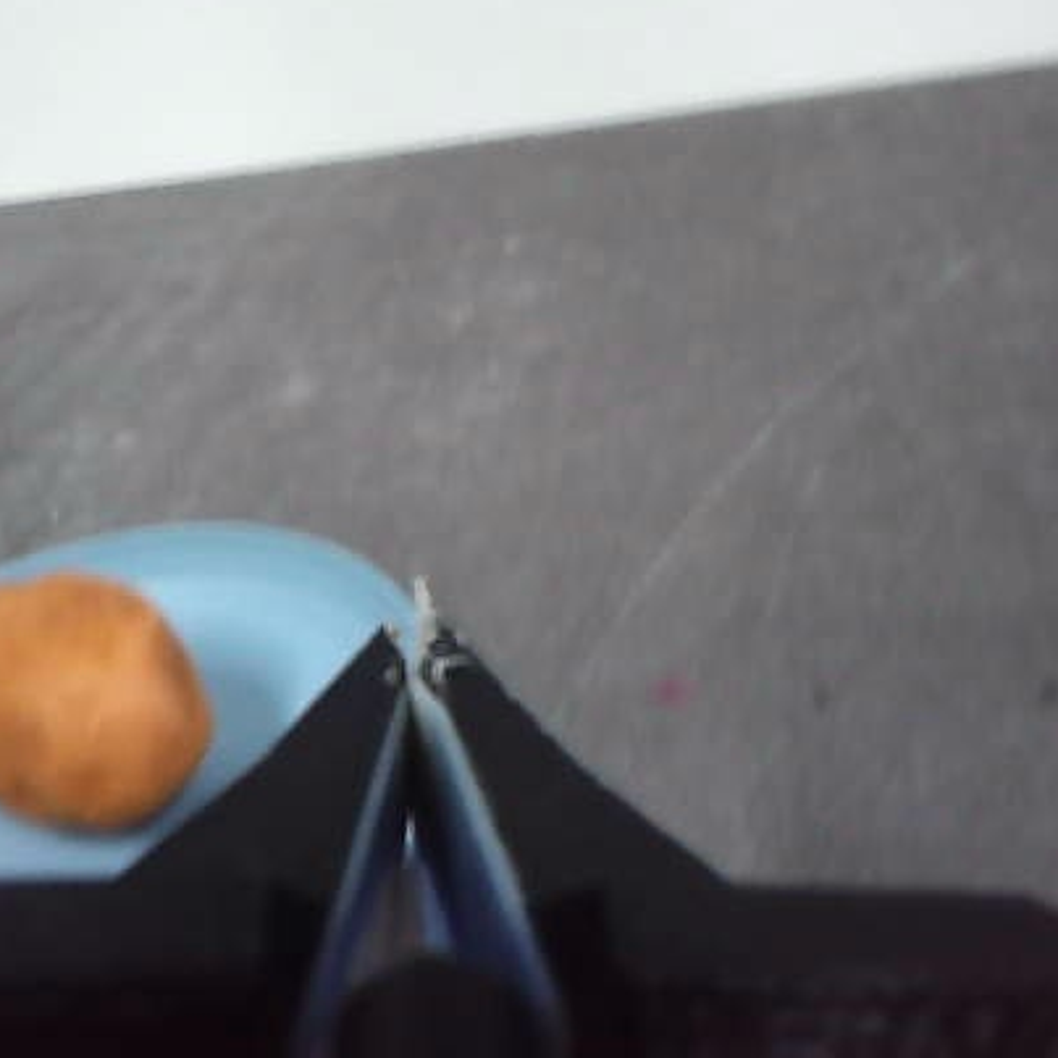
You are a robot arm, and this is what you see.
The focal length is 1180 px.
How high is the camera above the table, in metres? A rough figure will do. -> Approx. 0.22 m
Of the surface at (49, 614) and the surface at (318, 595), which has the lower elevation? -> The surface at (318, 595)
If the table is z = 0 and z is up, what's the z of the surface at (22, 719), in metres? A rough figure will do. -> Approx. 0.05 m
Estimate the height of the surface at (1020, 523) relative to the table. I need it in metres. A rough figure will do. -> Approx. 0.00 m
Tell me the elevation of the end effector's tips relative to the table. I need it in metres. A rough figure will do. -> Approx. 0.14 m
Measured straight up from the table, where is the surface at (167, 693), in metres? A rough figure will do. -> Approx. 0.04 m
